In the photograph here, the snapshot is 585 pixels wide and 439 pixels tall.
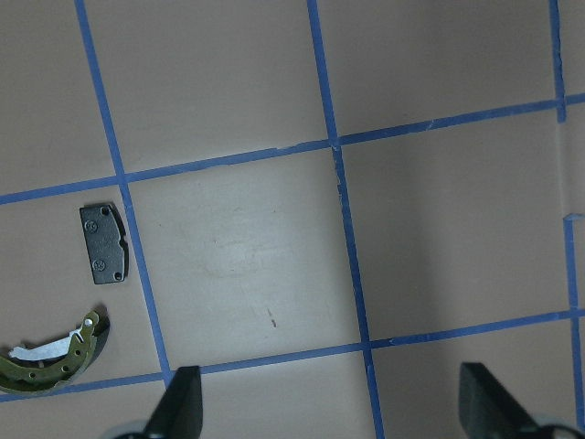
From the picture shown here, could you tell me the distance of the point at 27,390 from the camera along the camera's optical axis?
1.627 ft

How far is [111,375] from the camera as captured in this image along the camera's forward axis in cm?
51.3

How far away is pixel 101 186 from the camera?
0.476 meters

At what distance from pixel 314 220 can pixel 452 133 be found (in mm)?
175

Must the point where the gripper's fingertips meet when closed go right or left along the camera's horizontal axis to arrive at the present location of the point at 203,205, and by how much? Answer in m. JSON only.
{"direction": "left", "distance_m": 0.115}

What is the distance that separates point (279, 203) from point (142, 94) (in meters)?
0.189

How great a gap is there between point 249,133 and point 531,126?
0.996ft

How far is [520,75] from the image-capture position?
445 millimetres

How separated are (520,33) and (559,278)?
0.271m

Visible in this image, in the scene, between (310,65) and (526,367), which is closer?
(310,65)

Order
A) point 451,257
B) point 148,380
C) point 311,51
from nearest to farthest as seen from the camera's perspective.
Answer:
point 311,51
point 451,257
point 148,380

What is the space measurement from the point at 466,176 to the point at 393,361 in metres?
0.229

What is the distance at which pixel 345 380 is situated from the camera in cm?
50.6

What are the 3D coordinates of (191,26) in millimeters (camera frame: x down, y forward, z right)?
(-205, 446, -109)

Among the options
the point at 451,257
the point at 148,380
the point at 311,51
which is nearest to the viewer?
the point at 311,51

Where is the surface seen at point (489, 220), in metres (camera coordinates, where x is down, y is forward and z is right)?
(0.000, 0.471, 0.216)

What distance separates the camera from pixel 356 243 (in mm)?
479

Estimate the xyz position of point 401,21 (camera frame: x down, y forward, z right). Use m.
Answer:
(-0.207, 0.440, 0.111)

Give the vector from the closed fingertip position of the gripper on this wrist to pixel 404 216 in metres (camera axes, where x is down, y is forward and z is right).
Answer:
(-0.063, 0.313, 0.110)

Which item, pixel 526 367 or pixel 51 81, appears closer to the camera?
pixel 51 81

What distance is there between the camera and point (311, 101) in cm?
45.6

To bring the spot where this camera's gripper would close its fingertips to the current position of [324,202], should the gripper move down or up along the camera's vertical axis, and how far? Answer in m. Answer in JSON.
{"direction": "up", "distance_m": 0.078}

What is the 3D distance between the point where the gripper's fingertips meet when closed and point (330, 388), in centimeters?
37.7

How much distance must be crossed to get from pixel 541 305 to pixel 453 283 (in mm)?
105

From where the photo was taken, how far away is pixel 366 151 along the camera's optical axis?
462mm

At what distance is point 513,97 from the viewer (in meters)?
0.449
